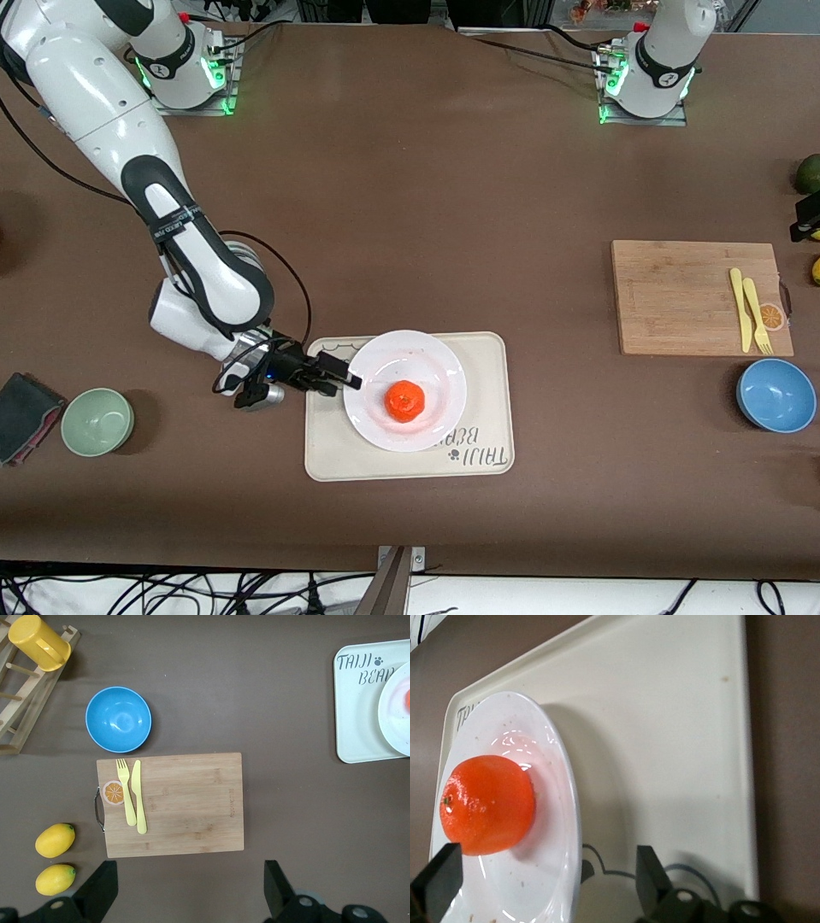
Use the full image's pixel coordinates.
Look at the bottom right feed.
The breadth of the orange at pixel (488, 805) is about 6.9cm.
